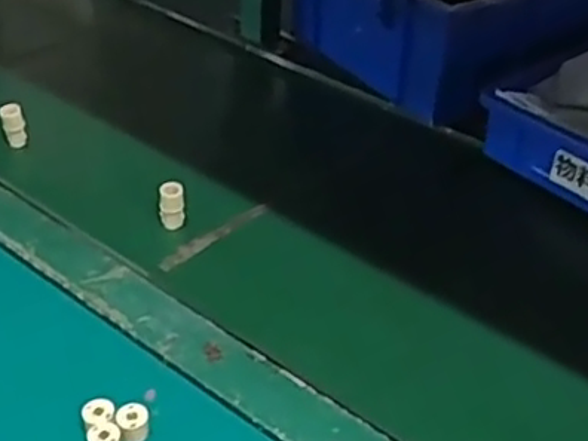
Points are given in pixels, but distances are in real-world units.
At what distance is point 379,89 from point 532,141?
0.706ft

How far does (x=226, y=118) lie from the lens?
3.520 ft

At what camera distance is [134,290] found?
2.228 ft

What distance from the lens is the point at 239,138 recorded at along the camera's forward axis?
1063 mm

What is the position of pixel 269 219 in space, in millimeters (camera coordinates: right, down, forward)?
(-21, -2, 765)

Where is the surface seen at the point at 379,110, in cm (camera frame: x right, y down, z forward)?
(9.7, -12.4, 96.4)

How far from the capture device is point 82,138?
33.86 inches

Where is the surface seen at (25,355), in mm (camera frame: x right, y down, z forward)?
(-193, 97, 630)

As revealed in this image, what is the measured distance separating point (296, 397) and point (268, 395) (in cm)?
2.0

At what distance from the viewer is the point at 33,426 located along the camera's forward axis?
0.583m

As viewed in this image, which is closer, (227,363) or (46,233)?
(227,363)

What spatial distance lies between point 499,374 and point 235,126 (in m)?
0.525

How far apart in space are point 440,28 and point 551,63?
13.8cm

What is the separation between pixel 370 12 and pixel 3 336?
0.520m

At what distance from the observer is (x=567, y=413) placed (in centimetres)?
62.3

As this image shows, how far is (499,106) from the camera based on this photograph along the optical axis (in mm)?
829

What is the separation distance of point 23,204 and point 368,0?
424 millimetres

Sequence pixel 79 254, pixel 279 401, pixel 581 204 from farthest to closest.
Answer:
pixel 581 204 → pixel 79 254 → pixel 279 401

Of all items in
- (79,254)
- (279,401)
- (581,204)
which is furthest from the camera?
(581,204)

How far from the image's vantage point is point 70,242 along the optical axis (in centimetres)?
72.2

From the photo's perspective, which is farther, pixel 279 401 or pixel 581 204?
pixel 581 204

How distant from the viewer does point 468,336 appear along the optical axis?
0.677 meters
